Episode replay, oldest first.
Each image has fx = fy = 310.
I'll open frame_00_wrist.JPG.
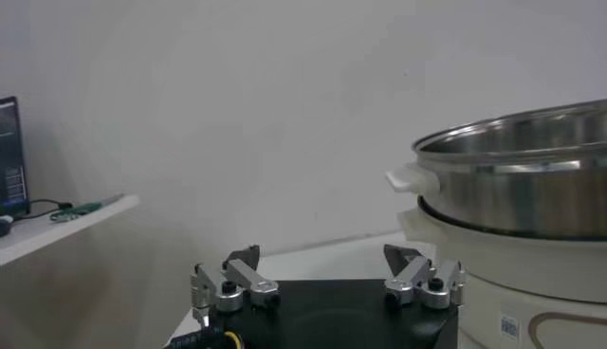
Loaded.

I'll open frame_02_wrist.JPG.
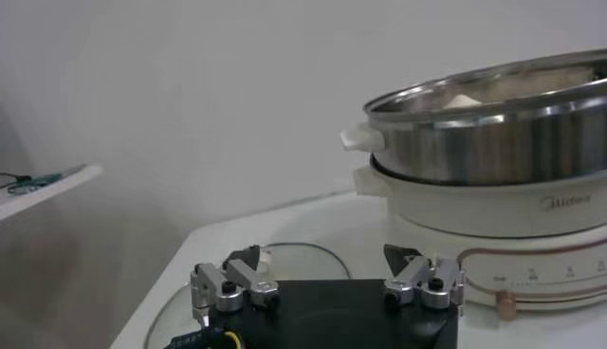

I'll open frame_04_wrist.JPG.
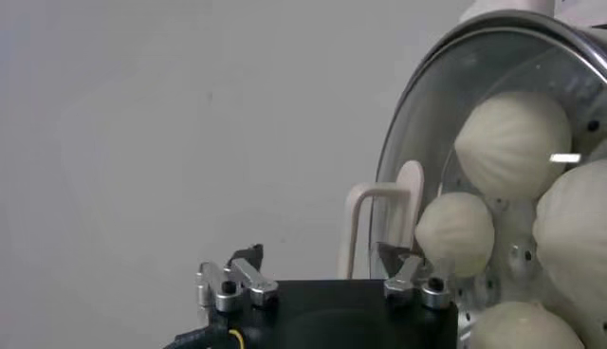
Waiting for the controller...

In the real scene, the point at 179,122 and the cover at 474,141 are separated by 17.2 inches, point to point.
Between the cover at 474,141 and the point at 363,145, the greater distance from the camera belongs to the point at 363,145.
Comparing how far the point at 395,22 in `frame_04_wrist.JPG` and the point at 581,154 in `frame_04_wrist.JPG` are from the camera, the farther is the point at 395,22 in `frame_04_wrist.JPG`.
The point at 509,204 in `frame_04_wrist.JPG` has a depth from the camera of 9.7 inches.
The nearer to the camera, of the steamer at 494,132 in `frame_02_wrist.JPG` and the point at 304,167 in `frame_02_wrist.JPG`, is the steamer at 494,132 in `frame_02_wrist.JPG`.
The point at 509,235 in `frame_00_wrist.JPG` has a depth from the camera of 10.3 inches.
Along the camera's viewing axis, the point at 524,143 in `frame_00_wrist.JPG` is 17.9 inches out.
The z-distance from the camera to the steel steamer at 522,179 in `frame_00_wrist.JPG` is 9.7 inches.
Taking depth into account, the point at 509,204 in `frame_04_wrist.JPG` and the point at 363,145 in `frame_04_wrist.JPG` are 11.4 inches apart.
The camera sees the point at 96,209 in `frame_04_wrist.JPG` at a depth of 19.9 inches.
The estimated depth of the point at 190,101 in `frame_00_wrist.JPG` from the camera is 26.5 inches.
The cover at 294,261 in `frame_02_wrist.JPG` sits 19.9 inches from the camera.
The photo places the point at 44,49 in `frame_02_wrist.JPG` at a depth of 25.2 inches.
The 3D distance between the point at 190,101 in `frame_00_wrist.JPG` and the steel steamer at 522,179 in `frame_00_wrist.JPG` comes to 24.6 inches.
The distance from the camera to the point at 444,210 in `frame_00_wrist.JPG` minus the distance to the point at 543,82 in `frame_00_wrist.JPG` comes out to -11.0 inches.
